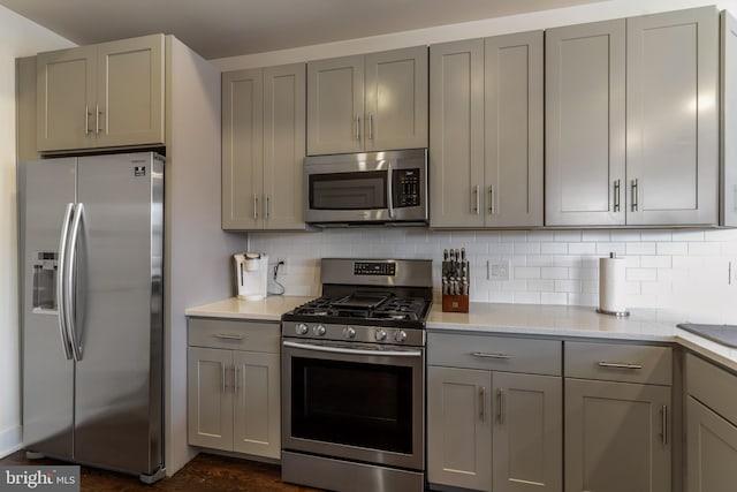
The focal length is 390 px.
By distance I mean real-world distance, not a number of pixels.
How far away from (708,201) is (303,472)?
249 centimetres

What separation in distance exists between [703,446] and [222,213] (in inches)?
108

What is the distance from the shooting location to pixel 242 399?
2.24 metres

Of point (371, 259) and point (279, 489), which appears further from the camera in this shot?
point (371, 259)

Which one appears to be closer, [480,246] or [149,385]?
[149,385]

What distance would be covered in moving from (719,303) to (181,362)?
3.07 metres

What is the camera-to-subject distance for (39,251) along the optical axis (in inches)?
88.5

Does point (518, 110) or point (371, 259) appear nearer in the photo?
point (518, 110)

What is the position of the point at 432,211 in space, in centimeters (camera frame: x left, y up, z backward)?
(-37, 20, -228)

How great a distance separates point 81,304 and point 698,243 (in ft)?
11.4

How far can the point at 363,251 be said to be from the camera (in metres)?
2.74

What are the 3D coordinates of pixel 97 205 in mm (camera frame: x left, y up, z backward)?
(1499, 223, -2154)

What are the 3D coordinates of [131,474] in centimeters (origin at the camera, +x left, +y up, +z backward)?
(132, -127, -217)

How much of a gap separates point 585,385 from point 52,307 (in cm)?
286

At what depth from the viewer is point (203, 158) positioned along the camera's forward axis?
2.46 meters

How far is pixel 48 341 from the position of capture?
2.24 meters

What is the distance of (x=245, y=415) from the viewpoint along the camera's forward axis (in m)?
2.23

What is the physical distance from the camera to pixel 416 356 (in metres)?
1.93

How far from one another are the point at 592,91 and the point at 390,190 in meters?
1.18

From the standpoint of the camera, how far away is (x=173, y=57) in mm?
2178

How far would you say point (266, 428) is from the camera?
2.20m
